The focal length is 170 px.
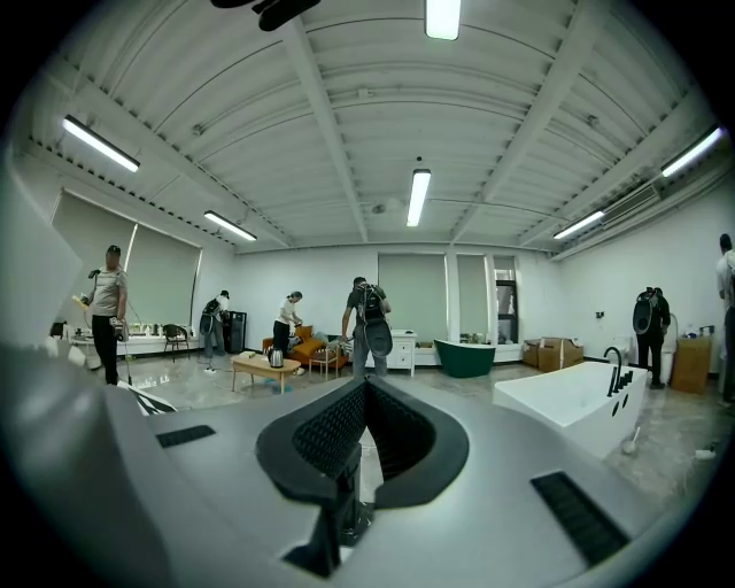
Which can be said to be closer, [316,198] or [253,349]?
[316,198]

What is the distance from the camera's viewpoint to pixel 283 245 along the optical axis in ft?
12.280

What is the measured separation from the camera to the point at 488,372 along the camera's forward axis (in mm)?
2757

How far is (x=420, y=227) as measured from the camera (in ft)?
11.229

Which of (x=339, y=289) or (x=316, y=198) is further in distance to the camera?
(x=339, y=289)

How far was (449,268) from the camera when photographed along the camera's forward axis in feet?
12.209

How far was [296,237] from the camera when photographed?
3875 millimetres

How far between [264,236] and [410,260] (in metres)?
3.487

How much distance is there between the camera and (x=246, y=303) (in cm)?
394.1

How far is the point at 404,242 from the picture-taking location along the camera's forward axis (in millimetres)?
3832

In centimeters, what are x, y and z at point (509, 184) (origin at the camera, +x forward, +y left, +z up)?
(179.3, -197.7, 149.8)

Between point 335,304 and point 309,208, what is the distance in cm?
205.7

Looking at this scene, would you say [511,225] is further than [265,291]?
No

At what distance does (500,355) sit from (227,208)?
234.35 inches

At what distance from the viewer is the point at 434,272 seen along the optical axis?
12.453 feet

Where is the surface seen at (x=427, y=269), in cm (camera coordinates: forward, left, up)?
(381.7, -136.4, 50.1)

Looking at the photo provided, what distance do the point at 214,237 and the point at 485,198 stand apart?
575.1 cm

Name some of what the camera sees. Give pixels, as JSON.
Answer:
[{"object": "white beamed ceiling", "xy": [343, 103]}]
